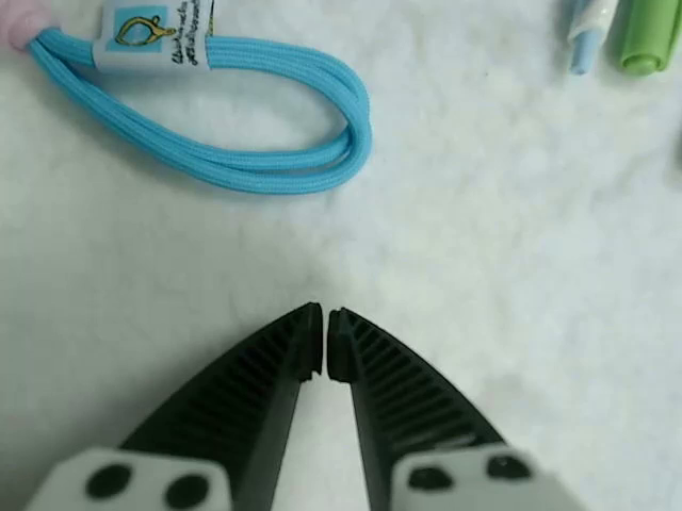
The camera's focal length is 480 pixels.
> What is the depth value of the surface at x=250, y=132? Report lengths in mm.
147 millimeters
> I want to know how far the surface at x=382, y=214 is from the camera. Report lengths in mm.
148 millimeters
> How far is the surface at x=91, y=375 from where the picture was taken? Report lengths in mm.
139 millimeters
> Measure how far the surface at x=575, y=168 and the surface at x=176, y=309 are from each other. Report lengths in mm.
130 millimeters
